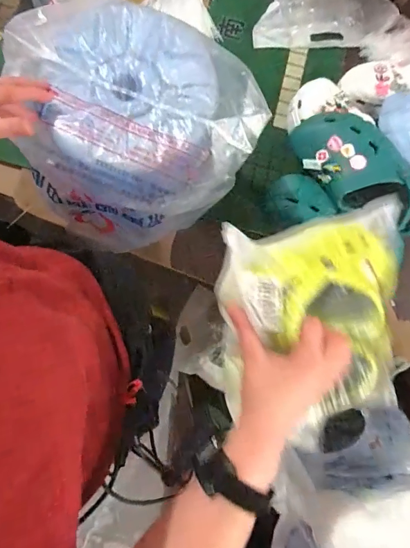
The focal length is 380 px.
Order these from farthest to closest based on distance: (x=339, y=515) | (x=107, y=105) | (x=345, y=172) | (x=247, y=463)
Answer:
(x=339, y=515)
(x=345, y=172)
(x=107, y=105)
(x=247, y=463)

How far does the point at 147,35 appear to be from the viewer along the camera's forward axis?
19.75 inches

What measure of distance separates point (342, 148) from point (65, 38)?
1.527 feet

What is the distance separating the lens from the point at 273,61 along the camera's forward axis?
2.756ft

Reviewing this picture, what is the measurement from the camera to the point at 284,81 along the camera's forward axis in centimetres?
83.3

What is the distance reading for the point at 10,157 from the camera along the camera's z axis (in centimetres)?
74.0

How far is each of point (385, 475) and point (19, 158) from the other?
101.7 cm

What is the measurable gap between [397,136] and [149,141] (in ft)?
1.577

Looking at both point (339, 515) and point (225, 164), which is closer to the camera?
point (225, 164)

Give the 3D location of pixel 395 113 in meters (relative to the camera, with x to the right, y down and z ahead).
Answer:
(0.337, -0.293, 0.707)

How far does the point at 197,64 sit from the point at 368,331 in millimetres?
406

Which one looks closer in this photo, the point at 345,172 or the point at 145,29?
the point at 145,29

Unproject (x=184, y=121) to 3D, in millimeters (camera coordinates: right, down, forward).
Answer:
(-28, -209, 498)

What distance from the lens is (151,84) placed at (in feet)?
1.630

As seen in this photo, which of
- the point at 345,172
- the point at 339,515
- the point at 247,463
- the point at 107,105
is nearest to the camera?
the point at 247,463

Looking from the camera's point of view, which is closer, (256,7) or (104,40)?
(104,40)

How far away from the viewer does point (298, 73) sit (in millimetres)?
847

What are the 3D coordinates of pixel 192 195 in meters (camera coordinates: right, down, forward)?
(-0.019, -0.117, 0.552)

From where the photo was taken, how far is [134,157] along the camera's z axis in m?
0.484

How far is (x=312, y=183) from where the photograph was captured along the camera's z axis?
0.679 meters

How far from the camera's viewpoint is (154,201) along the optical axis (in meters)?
0.510

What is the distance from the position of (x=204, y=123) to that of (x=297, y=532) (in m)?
0.880

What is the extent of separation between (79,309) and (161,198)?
0.182 meters
